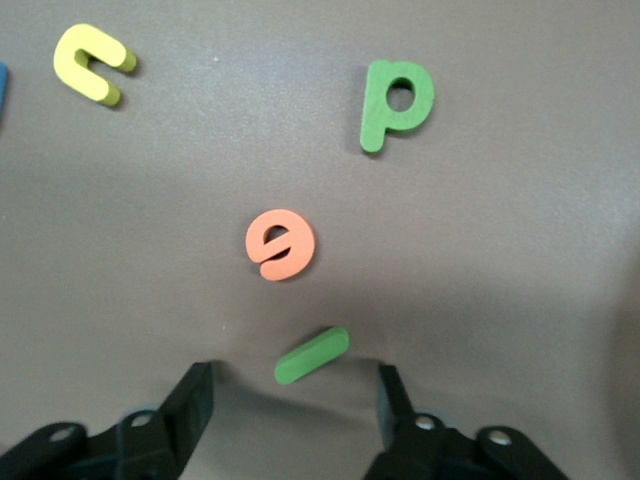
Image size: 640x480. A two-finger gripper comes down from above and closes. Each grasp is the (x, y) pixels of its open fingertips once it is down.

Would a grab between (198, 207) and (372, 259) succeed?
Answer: Yes

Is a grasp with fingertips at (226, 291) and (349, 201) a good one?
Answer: Yes

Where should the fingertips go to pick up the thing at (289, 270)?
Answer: [[250, 189], [315, 294]]

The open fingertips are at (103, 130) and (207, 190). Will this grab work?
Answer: No

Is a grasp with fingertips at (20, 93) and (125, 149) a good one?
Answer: No

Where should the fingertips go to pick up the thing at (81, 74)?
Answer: [[44, 36], [151, 96]]

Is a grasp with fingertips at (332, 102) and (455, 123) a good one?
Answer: Yes

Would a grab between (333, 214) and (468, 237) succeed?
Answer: No

